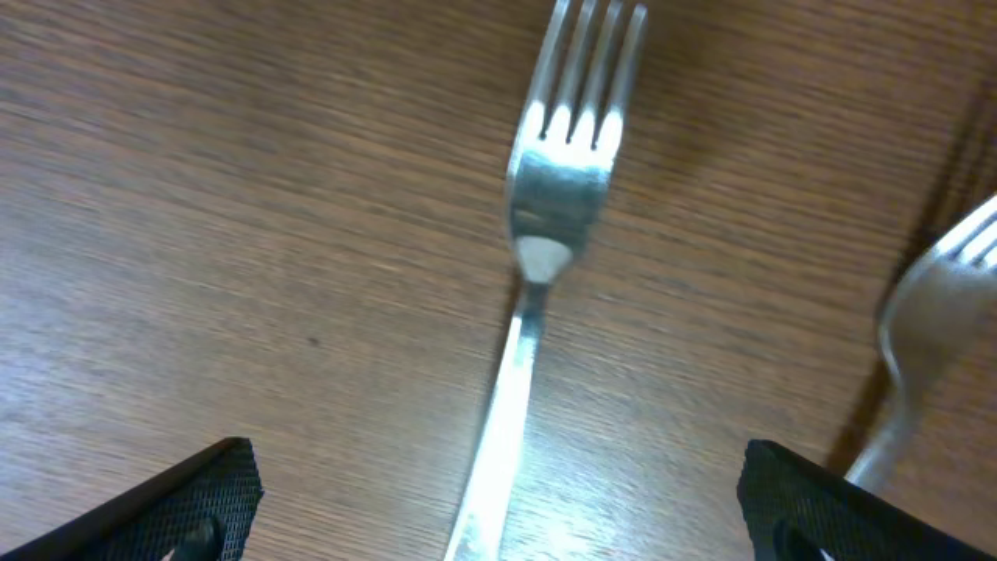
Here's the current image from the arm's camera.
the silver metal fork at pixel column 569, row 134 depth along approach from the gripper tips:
66 millimetres
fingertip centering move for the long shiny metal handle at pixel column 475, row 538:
Left by 6 millimetres; down by 75 millimetres
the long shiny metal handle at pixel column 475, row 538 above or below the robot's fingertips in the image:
Below
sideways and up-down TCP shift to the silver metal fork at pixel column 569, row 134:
Right by 20 millimetres; up by 50 millimetres
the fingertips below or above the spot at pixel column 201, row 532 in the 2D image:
Above
